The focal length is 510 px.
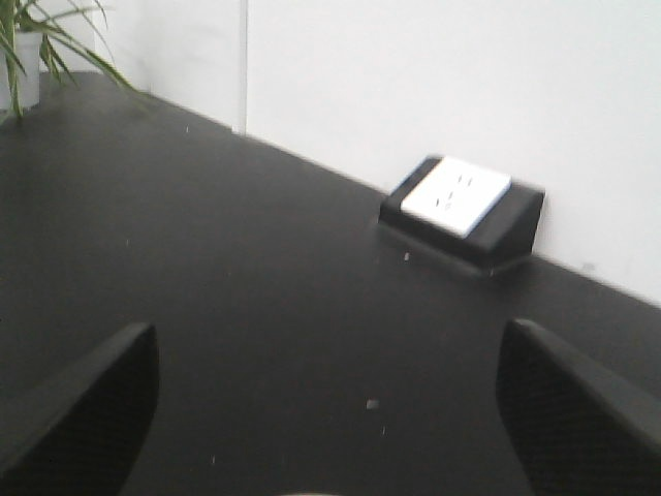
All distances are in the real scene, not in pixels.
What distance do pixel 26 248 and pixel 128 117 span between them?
55.1 cm

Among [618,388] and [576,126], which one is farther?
[576,126]

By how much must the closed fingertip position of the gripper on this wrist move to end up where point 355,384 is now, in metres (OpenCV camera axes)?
(0.014, 0.071, 0.213)

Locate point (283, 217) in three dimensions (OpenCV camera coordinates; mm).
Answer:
(-57, -14, 579)

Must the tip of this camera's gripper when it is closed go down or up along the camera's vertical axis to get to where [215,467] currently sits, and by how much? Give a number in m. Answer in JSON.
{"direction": "down", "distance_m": 0.094}

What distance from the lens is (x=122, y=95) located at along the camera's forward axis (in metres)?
1.13

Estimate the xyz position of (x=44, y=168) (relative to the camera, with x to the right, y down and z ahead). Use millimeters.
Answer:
(-374, -79, 664)

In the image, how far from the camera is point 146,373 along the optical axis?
94 mm

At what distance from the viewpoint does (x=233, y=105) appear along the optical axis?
0.93 meters

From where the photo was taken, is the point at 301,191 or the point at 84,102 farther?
the point at 84,102

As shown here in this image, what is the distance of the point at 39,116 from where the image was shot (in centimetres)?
89.8

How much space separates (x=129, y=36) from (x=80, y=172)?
0.67m

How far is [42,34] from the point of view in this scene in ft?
3.06

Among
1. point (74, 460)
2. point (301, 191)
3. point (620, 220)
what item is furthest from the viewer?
point (301, 191)

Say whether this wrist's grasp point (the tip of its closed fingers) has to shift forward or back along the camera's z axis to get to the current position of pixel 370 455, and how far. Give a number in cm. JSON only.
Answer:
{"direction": "forward", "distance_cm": 16.3}

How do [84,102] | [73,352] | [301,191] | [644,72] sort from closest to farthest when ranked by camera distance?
[73,352] < [644,72] < [301,191] < [84,102]

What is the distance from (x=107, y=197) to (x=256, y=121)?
35.5 centimetres

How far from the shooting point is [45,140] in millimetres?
777

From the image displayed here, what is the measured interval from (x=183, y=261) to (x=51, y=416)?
0.40 m

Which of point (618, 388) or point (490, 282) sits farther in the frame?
point (490, 282)

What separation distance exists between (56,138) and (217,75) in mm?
305

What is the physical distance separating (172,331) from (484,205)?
1.064 ft

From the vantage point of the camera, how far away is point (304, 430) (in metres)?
0.29

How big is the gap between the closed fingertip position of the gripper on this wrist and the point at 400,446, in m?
0.20

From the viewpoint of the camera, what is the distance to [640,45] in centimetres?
43.4

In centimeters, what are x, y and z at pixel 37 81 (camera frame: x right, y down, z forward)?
(-54.8, -27.6, 95.0)

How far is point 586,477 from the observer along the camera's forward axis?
6.7 centimetres
